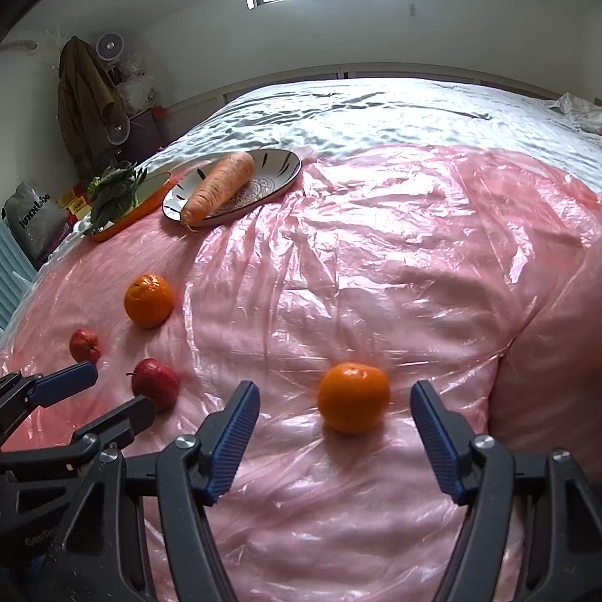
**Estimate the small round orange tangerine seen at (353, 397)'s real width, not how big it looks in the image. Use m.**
0.04

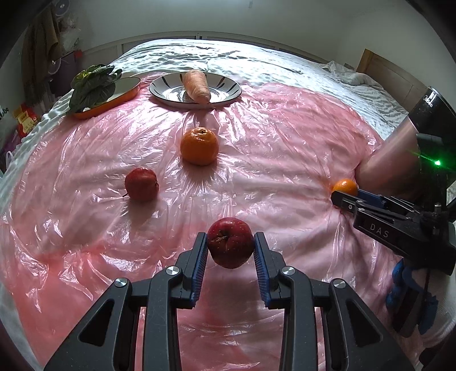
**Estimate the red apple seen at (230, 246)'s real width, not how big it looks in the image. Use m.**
0.03

